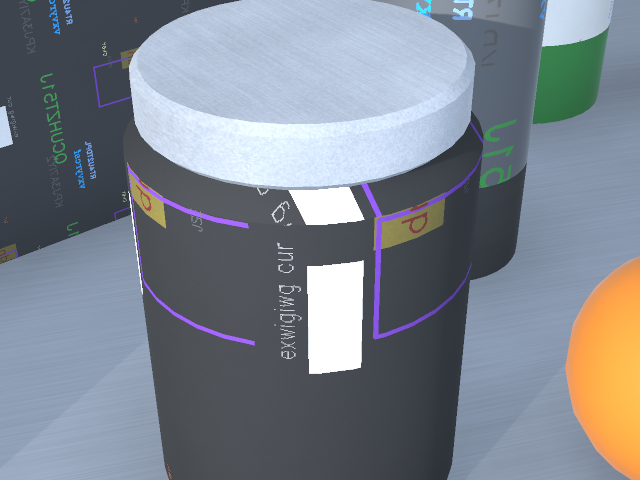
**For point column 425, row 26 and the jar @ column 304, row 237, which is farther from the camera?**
Farther: point column 425, row 26

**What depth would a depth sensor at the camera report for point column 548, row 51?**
45.3 centimeters.

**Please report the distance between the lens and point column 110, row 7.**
Approximately 35.7 centimeters.

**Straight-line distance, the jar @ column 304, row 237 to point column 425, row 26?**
About 6.8 centimeters.

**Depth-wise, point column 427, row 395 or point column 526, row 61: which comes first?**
Point column 427, row 395, it seems.

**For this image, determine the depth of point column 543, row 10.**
About 32.2 centimeters from the camera.

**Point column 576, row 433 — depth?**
Depth: 29.8 centimeters.

